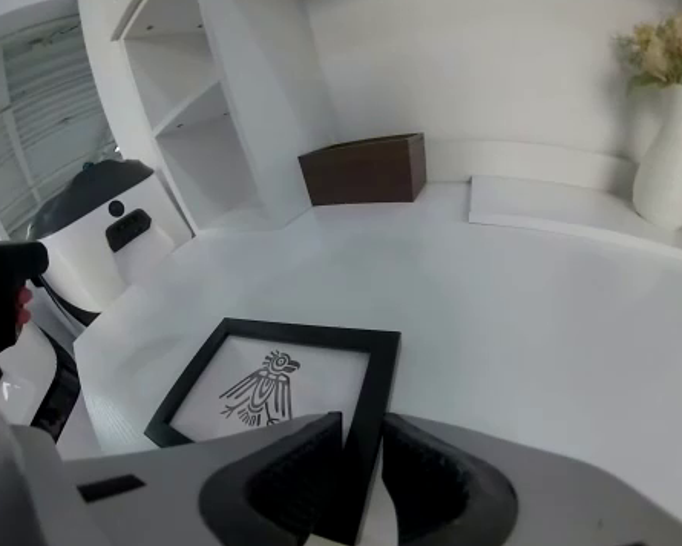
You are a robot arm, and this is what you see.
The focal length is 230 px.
Camera-to-point at 411,140 range? Answer in centimetres. Return JSON.
Answer:
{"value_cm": 32.5}
Camera-to-point at 206,252 range? Answer in centimetres. Return JSON.
Answer:
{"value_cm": 41.3}
Camera-to-point at 557,293 range? Answer in centimetres. Return JSON.
Answer:
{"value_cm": 14.6}
Camera-to-point at 393,305 range? Answer in centimetres. Return JSON.
Answer:
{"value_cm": 18.4}
Camera-to-point at 183,284 range? Answer in centimetres. Return JSON.
Answer:
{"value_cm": 32.8}
Camera-to-point at 359,135 range? Answer in centimetres. Return JSON.
Answer:
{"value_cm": 46.9}
